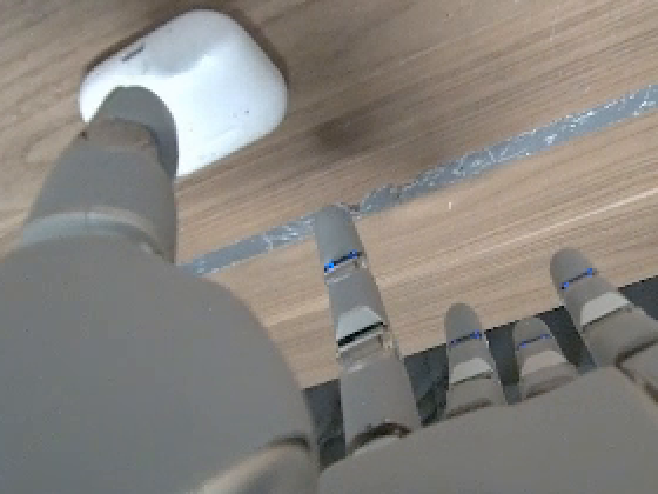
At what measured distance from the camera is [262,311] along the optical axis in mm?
361

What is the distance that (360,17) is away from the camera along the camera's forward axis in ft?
0.576

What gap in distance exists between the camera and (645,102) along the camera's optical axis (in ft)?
0.751

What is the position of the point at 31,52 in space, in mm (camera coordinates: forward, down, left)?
(175, -52, 86)

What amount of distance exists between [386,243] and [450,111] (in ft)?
0.334

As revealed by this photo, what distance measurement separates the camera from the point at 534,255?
356 mm

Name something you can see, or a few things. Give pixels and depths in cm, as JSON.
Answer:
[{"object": "white earbud case", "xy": [189, 85], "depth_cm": 16.9}]

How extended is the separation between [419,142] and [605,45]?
0.082 m

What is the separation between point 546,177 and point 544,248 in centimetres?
9.0

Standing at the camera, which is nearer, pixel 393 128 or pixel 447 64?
pixel 447 64

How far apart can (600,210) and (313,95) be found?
0.214m

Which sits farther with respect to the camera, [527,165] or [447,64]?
[527,165]

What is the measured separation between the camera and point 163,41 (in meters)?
0.165

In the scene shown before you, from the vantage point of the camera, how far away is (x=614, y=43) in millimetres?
197

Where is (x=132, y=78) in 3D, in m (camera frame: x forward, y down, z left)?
(0.169, -0.045, 0.056)

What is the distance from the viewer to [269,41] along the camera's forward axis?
18.0cm

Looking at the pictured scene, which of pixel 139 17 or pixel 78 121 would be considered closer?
pixel 139 17

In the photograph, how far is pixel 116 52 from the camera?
6.96 inches
